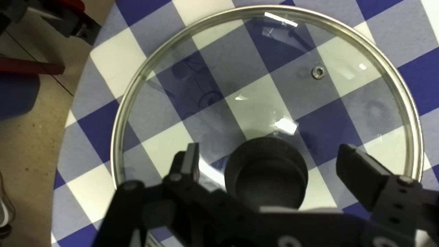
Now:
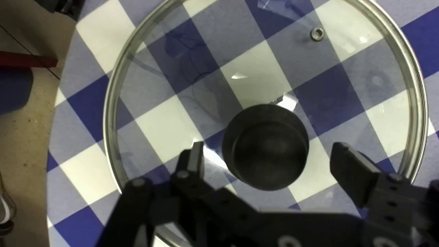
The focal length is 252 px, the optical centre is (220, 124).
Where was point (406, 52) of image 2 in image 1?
[403, 91]
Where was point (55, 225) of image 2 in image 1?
[58, 241]
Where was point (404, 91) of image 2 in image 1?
[401, 127]
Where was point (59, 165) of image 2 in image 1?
[66, 183]
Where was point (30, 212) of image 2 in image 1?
[29, 216]
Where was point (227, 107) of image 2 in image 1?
[230, 136]
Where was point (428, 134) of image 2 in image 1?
[424, 169]
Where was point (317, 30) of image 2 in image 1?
[318, 69]
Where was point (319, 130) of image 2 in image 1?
[318, 161]
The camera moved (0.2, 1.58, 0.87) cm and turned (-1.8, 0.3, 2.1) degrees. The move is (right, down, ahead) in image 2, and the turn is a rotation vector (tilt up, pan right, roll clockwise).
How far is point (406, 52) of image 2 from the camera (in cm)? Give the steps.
Match in image 1: (403, 91)
Lens distortion: small
Without the rotation = (403, 91) rotated by (1.8, -0.3, -2.1) degrees = (400, 76)
Parallax in y = 76 - 52 = 24 px
Pixels from centre = 76 - 124 = -48 px
Depth = (focal length * move down - pixels from centre * move ahead) / parallax = (252 * 1.58 - (-48) * 0.87) / 24 = (398.16 - (-41.76)) / 24 = 439.92 / 24 = 18.3 cm
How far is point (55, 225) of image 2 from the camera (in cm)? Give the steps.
Match in image 1: (58, 241)
Lens distortion: small
Without the rotation = (58, 241) rotated by (1.8, -0.3, -2.1) degrees = (63, 238)
Parallax in y = 238 - 225 = 13 px
Pixels from centre = 238 - 124 = 114 px
Depth = (focal length * move down - pixels from centre * move ahead) / parallax = (252 * 1.58 - 114 * 0.87) / 13 = (398.16 - 99.18) / 13 = 298.98 / 13 = 23.0 cm
